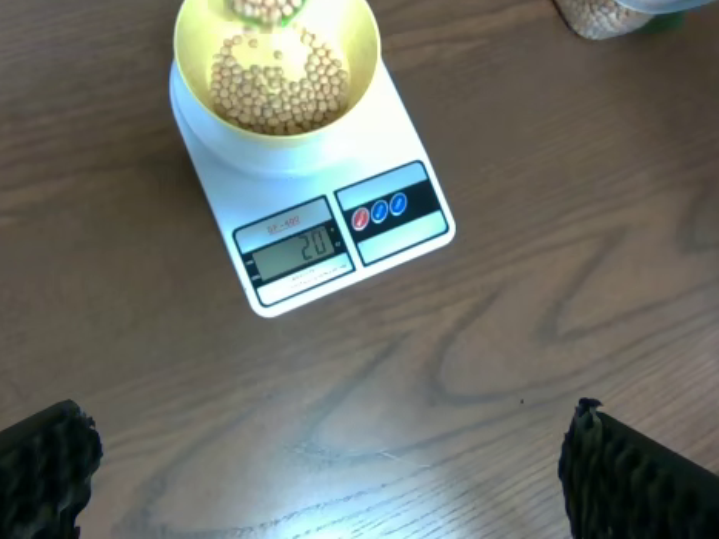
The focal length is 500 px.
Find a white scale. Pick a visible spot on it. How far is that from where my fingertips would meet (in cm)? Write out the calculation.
Where the fingertips would meet: pixel (330, 439), depth ~ 9.5 cm
White scale: pixel (325, 224), depth ~ 33.6 cm
Forward = object depth - fingertip depth = 33.6 - 9.5 = 24.1 cm
Right of the fingertips ~ -0.5 cm
Down from the fingertips ~ -5.9 cm
Straight-line distance = sqrt(forward**2 + right**2 + down**2) = sqrt(24.1**2 + (-0.5)**2 + (-5.9)**2) = 24.8 cm
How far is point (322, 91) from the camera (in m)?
0.323
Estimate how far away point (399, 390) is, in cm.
34.1
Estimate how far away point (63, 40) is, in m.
0.361
